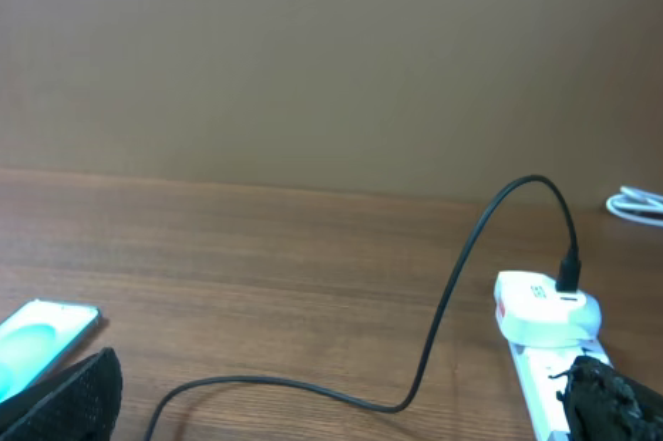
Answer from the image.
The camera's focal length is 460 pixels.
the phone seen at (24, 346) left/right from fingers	24.0 centimetres to the left
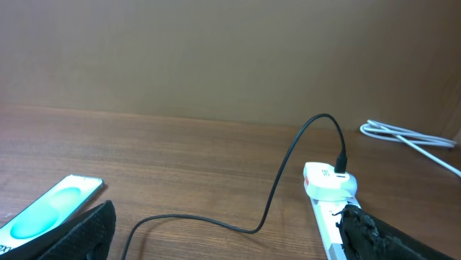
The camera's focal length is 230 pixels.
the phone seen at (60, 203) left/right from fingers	24.2 centimetres to the left
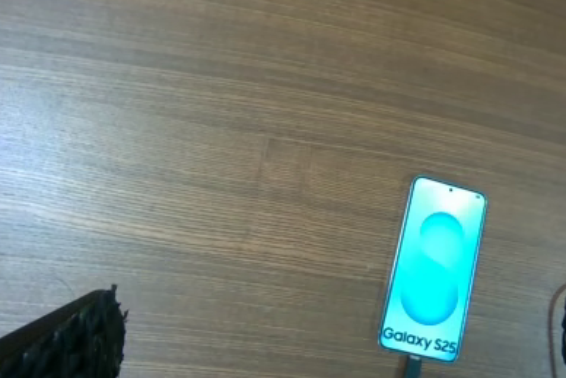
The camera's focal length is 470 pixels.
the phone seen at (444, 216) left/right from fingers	8.0 centimetres to the right
